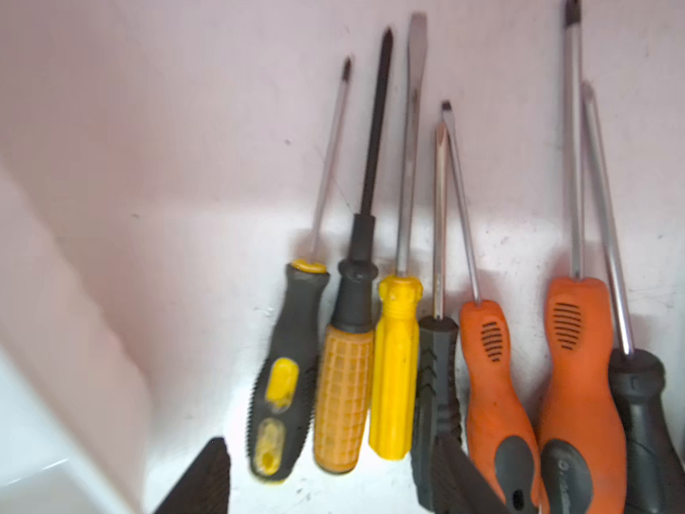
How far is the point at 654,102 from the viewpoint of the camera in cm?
14.5

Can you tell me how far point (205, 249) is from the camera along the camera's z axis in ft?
0.526

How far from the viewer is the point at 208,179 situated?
0.506 feet

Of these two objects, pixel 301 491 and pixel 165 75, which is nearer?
pixel 165 75

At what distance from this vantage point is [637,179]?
0.496 ft

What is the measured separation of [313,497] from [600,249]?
156mm

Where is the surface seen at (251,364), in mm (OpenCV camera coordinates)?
(-39, 42, 171)

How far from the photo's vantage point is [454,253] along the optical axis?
159 mm

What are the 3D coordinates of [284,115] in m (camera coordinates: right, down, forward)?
(-0.022, -0.050, 0.149)

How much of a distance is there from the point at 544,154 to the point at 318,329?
4.17 inches

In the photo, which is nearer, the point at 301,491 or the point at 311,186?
the point at 311,186

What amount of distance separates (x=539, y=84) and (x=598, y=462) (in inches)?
5.00

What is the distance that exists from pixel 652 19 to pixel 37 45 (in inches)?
8.93

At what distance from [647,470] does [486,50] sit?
15.4cm

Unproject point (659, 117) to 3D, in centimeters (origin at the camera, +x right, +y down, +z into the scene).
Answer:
(11.7, -4.9, 14.6)

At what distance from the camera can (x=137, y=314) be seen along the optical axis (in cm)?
16.7

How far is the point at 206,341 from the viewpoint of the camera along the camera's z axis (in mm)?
169

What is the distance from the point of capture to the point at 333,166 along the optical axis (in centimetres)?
15.3

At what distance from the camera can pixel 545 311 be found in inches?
6.04

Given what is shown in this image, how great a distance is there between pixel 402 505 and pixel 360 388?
0.230 feet
